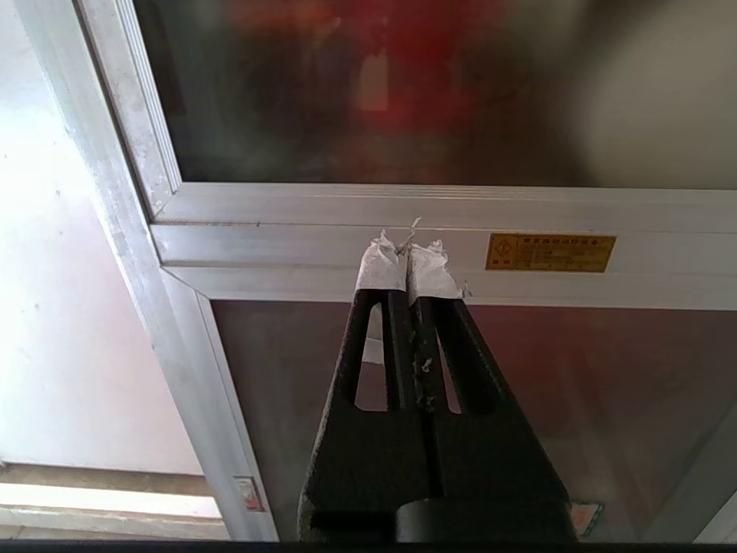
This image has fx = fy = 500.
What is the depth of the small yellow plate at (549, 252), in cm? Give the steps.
True span ≈ 9.2 cm
Opposite edges: (488, 251), (611, 254)
Apparent span = √((611 − 488)² + (254 − 251)²) = 123 px
Depth = focal length × true span ÷ apparent span = 500 × 9.2 ÷ 123 = 37.4 cm
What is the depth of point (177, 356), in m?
0.483
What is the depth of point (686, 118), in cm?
32.9
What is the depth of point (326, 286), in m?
0.409
